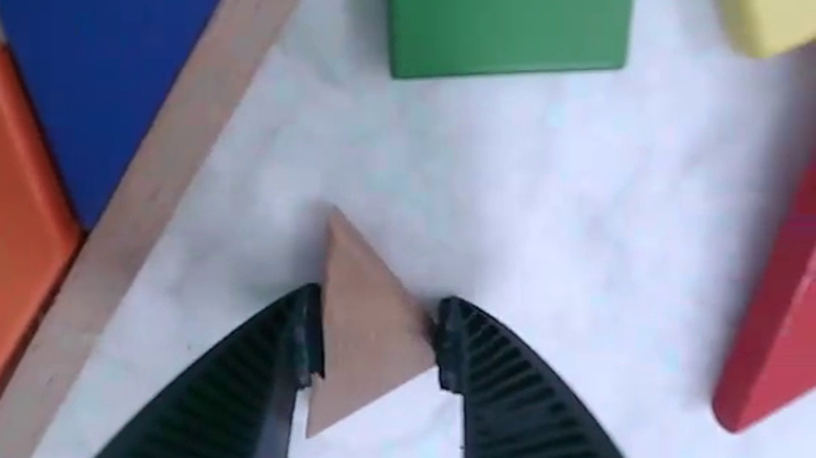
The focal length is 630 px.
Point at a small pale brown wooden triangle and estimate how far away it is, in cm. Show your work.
Pixel: (363, 325)
Endpoints: (323, 323), (429, 334)
Apparent size = sqrt((429 - 323)**2 + (334 - 323)**2) = 107 px
Real size ~ 1.9 cm
Distance from the camera = focal length * real size / apparent size = 630 * 1.9 / 107 = 11.2 cm
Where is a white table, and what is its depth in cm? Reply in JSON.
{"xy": [549, 188], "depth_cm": 11.0}
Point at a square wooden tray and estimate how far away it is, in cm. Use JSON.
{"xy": [205, 117], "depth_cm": 9.8}
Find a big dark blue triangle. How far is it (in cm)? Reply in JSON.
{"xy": [87, 18], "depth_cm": 9.2}
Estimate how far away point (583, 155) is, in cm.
10.7
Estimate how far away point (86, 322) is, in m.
0.113
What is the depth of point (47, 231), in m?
0.104
